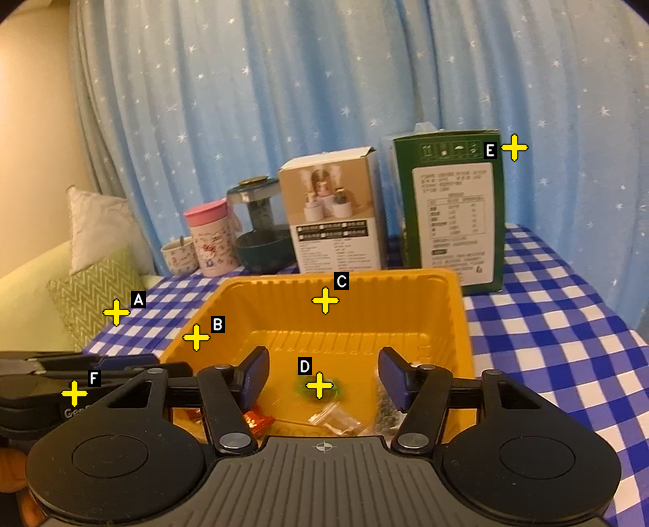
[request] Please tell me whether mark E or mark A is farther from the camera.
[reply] mark A
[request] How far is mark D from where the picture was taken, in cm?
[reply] 27.2
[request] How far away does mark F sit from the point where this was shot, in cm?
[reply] 8.8
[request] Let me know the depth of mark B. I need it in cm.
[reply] 29.9
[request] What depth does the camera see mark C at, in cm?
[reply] 33.4
